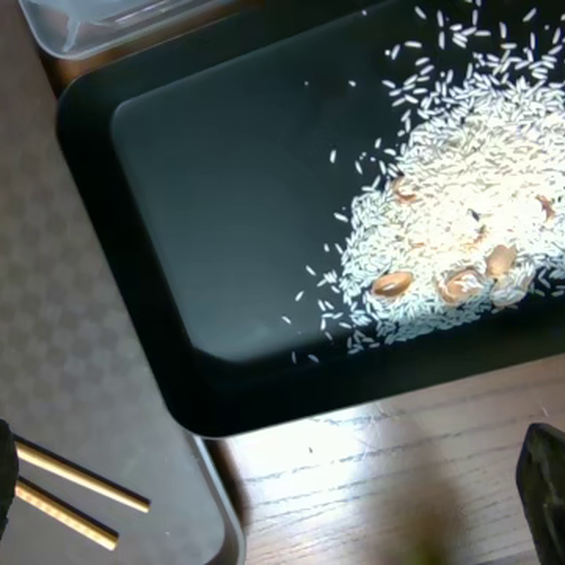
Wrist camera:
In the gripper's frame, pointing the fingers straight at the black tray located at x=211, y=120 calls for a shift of 2.7 cm to the left and 3.8 cm up.
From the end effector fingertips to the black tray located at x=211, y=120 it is 20.3 cm.
